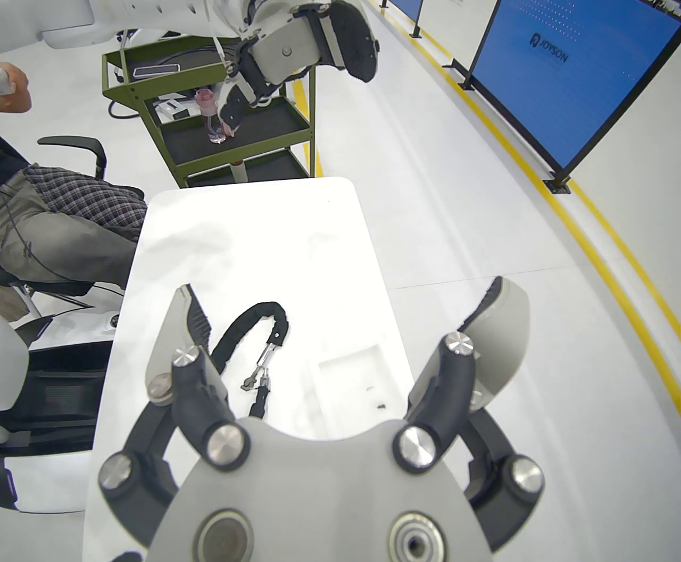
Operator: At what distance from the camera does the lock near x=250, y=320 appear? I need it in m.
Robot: 0.535 m
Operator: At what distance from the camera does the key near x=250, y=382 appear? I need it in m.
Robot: 0.480 m
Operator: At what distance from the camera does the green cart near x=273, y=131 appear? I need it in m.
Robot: 1.167 m
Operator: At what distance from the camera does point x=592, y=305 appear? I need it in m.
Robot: 1.303 m
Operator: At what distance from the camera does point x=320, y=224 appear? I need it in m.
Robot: 0.687 m
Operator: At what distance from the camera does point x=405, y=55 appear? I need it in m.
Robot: 2.723 m
